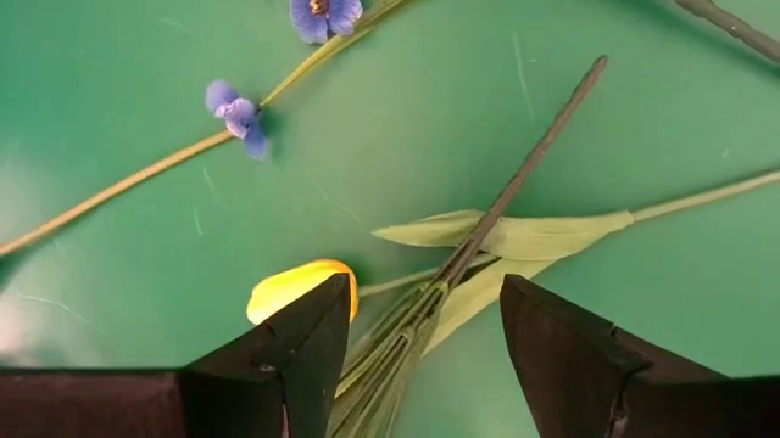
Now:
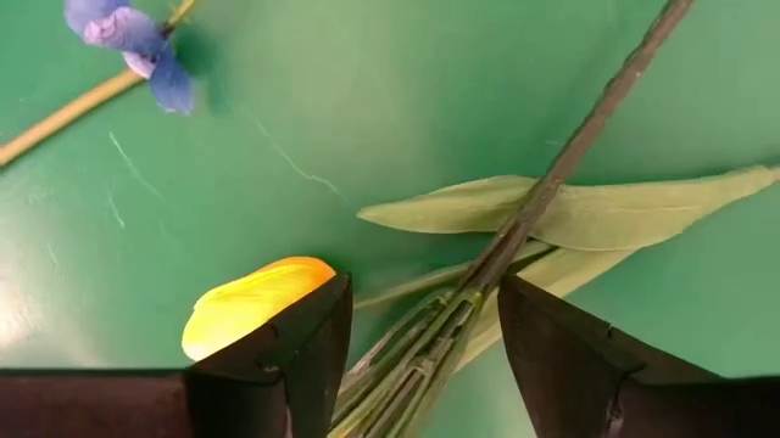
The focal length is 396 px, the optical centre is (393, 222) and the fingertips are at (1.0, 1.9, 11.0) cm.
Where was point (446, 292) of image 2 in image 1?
[425, 284]
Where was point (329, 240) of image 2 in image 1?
[348, 249]
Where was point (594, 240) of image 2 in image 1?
[522, 253]
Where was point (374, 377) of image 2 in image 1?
[372, 344]
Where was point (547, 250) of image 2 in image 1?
[495, 259]
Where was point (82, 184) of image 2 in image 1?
[176, 203]
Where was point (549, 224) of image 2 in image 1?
[493, 242]
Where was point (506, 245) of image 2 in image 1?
[466, 254]
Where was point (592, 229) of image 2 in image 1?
[521, 246]
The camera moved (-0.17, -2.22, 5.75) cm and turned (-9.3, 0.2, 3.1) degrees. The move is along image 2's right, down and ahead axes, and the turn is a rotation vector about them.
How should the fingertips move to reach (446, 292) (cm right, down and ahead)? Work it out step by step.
Match in image 1: (425, 284)
Lens distortion: small
Without the rotation = (425, 284) rotated by (9.3, -0.2, -3.1) degrees = (425, 217)
Disparity in y = 217 - 292 = -75 px
Pixels from centre = 217 - 222 = -5 px
Depth = (focal length * move down - pixels from centre * move ahead) / disparity = (396 * (-2.22) - (-5) * 5.75) / (-75) = (-879.12 - (-28.75)) / (-75) = -850.37 / (-75) = 11.3 cm
Right of the camera = (x - centre x) * depth / focal length = (446 - 393) * 11.3 / 396 = 1.5 cm
Down from the camera = (y - centre y) * depth / focal length = (292 - 222) * 11.3 / 396 = 2.0 cm
Offset = (right, down, depth) - fingertips = (1.5, 2.0, 11.3) - (1.0, 1.9, 11.0) = (0.5, 0.1, 0.3) cm
Would the fingertips close on that exact spot? yes
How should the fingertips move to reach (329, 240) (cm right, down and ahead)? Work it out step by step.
Match in image 1: (348, 249)
Lens distortion: small
Without the rotation = (348, 249) rotated by (9.3, -0.2, -3.1) degrees = (346, 187)
Disparity in y = 187 - 240 = -53 px
Pixels from centre = 187 - 222 = -35 px
Depth = (focal length * move down - pixels from centre * move ahead) / disparity = (396 * (-2.22) - (-35) * 5.75) / (-53) = (-879.12 - (-201.25)) / (-53) = -677.87 / (-53) = 12.8 cm
Right of the camera = (x - centre x) * depth / focal length = (329 - 393) * 12.8 / 396 = -2.1 cm
Down from the camera = (y - centre y) * depth / focal length = (240 - 222) * 12.8 / 396 = 0.6 cm
Offset = (right, down, depth) - fingertips = (-2.1, 0.6, 12.8) - (1.0, 1.9, 11.0) = (-3.1, -1.3, 1.8) cm
Would the fingertips close on that exact spot? no
